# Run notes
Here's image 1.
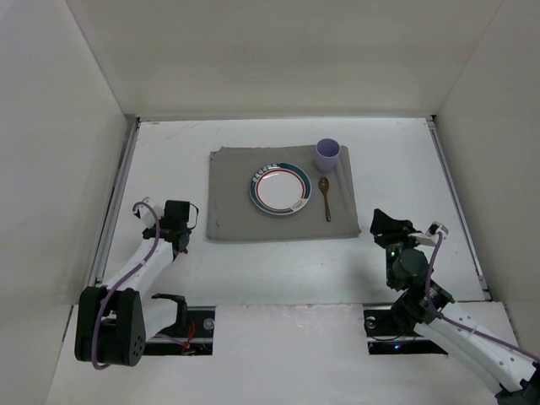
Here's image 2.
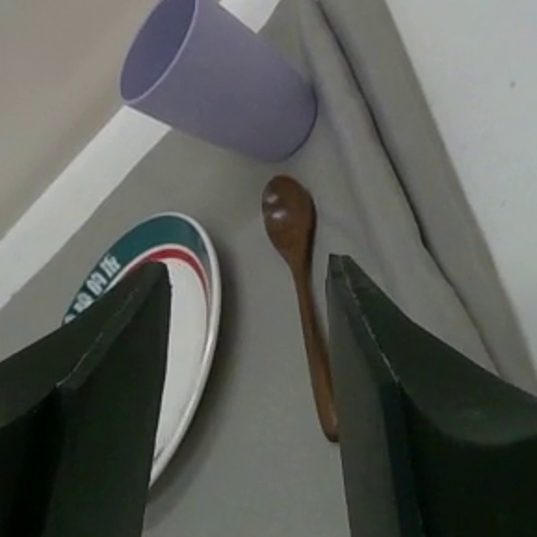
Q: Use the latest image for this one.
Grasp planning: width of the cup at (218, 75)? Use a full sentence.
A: The width across the cup at (218, 75) works out to 0.069 m.
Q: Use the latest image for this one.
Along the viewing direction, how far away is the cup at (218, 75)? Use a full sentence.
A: The depth of the cup at (218, 75) is 0.398 m.
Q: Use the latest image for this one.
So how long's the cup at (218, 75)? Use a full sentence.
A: In the real world, the longest dimension of the cup at (218, 75) is about 0.121 m.
